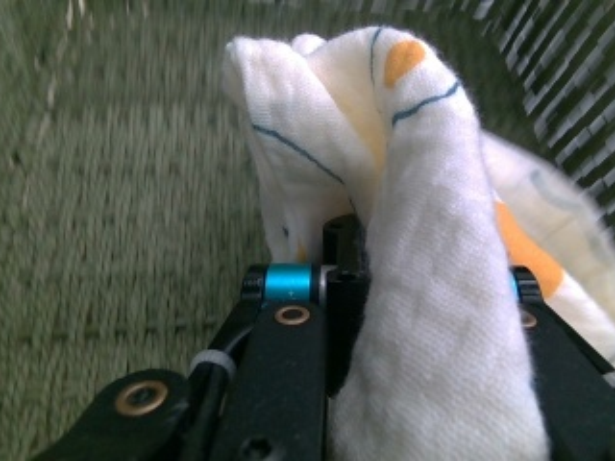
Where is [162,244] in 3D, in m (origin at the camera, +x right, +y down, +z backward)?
(-0.059, 0.006, -0.176)

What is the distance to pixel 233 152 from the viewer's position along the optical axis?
0.198 metres

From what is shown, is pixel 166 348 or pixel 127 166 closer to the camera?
pixel 166 348

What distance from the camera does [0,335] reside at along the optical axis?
0.512 ft

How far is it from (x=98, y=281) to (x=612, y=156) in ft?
0.752

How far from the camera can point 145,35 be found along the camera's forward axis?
8.89 inches

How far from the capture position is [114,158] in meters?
0.192

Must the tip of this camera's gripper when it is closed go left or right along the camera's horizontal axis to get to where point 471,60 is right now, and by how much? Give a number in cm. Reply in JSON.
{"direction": "right", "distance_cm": 8.1}

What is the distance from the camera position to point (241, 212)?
0.607 ft

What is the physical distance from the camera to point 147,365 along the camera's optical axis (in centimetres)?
15.5

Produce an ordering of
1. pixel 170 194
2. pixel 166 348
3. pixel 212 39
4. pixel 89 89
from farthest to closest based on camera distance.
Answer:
pixel 212 39
pixel 89 89
pixel 170 194
pixel 166 348

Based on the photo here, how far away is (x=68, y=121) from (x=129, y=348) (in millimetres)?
111

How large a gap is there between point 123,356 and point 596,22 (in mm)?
253

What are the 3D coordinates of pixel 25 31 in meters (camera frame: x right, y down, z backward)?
(-0.119, -0.084, -0.186)

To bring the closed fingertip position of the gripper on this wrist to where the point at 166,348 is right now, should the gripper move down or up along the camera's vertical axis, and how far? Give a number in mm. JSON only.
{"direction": "down", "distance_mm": 36}

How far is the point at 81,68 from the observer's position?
213mm

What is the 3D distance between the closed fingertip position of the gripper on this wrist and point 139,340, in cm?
9.9

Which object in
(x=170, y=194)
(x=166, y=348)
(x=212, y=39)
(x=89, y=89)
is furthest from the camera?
(x=212, y=39)

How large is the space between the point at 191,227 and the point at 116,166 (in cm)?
4.6

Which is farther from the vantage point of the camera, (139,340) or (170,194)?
(170,194)

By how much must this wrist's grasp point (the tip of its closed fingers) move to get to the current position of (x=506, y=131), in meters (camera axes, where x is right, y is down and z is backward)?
(0.091, -0.062, -0.110)

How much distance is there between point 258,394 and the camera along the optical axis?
0.192ft

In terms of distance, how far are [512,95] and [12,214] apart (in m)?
0.255

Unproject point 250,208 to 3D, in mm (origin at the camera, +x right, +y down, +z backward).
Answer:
(-24, -10, -186)

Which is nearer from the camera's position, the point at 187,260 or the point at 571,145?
the point at 187,260

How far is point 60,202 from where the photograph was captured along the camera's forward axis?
18.1 centimetres

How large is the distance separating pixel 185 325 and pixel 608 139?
205 mm
